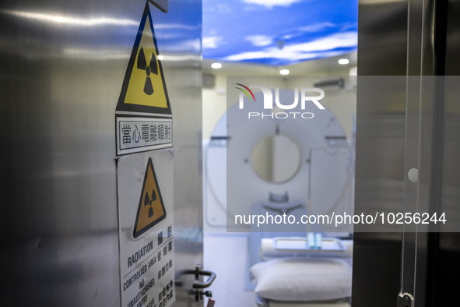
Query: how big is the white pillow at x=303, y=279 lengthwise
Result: 0.60 m
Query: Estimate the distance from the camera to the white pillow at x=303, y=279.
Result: 3.24 m
